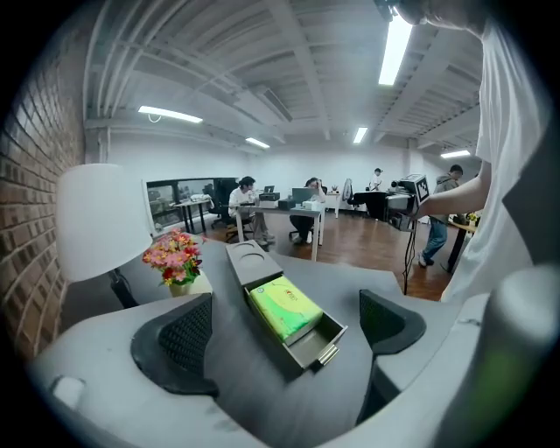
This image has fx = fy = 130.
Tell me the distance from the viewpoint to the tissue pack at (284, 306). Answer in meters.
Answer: Approximately 0.235 meters.
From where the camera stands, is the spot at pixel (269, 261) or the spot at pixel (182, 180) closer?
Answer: The spot at pixel (269, 261).
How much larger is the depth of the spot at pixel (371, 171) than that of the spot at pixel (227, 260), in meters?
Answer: Approximately 3.083 meters.
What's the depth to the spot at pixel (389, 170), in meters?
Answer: Approximately 3.350 meters.
